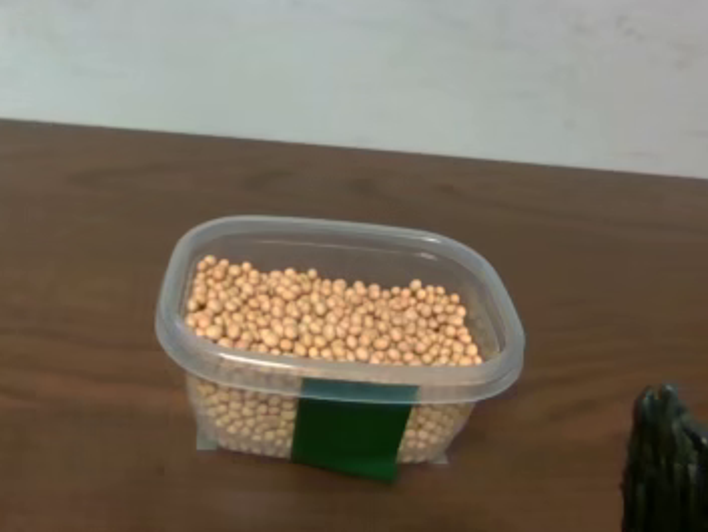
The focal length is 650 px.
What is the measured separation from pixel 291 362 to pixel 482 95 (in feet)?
1.41

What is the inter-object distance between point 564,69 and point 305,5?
24.2 centimetres

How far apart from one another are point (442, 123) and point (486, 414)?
342mm

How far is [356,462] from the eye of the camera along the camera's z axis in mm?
297

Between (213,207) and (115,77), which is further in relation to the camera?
(115,77)

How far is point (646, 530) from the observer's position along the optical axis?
89 millimetres

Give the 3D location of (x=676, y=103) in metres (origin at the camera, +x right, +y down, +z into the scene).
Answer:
(0.299, -0.153, 0.634)

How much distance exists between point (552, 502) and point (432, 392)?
3.75 inches

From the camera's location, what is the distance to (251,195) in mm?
512

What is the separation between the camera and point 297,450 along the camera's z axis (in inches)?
11.49

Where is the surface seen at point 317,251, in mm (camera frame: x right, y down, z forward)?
(-20, -8, 343)

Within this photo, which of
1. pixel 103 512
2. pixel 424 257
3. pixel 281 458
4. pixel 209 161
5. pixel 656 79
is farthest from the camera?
pixel 656 79

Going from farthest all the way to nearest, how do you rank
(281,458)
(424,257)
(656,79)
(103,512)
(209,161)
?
(656,79) → (209,161) → (424,257) → (281,458) → (103,512)

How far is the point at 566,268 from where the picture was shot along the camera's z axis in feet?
1.61

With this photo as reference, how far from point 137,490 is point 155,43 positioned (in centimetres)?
40.7

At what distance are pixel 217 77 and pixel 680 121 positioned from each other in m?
0.44

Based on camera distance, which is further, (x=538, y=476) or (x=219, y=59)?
(x=219, y=59)

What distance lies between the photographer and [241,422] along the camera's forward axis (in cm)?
27.9

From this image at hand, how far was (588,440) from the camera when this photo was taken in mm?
347

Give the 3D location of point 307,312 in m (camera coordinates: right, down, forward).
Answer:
(-0.022, 0.021, 0.306)

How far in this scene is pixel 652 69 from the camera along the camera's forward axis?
0.61m

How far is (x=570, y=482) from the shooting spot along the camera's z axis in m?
0.32
